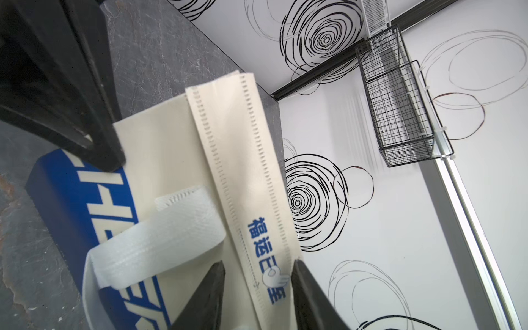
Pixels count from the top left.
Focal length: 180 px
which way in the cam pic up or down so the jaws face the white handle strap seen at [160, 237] I'd say up.
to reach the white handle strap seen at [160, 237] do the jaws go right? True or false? false
